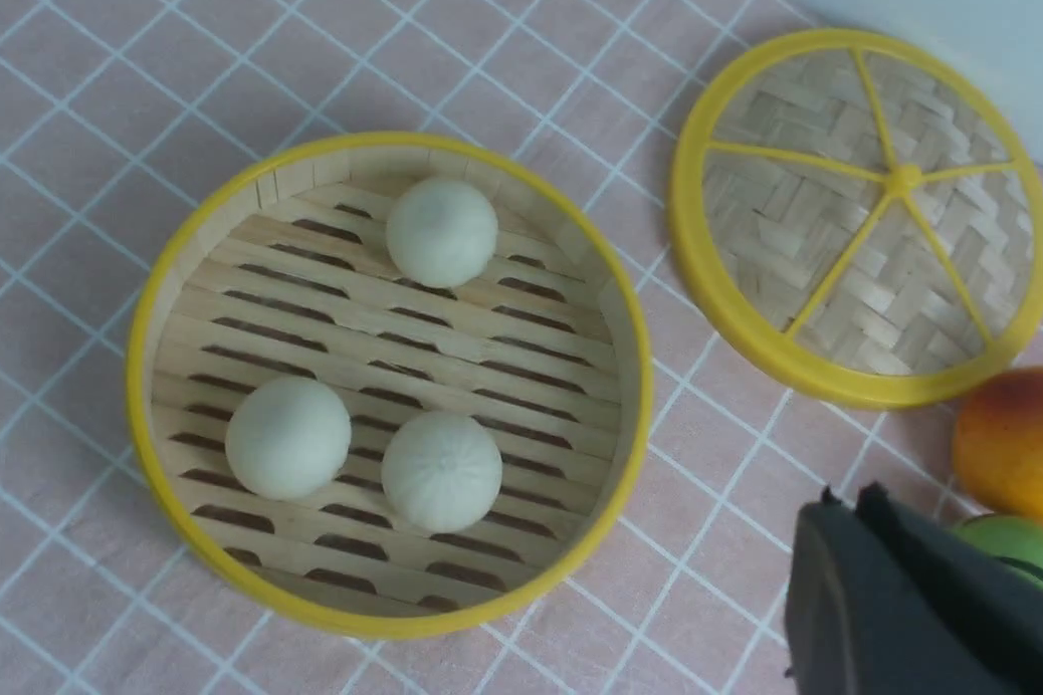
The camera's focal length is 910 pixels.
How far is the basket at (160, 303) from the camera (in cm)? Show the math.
Real span ≈ 21.7 cm
Edges: (126, 385), (652, 385)
Apparent span = 652 − 126 = 526 px
Distance from the camera = focal length × real span ÷ apparent span = 910 × 21.7 ÷ 526 = 37.5 cm
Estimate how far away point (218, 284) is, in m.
0.41
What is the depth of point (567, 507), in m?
0.41
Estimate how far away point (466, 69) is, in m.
0.50
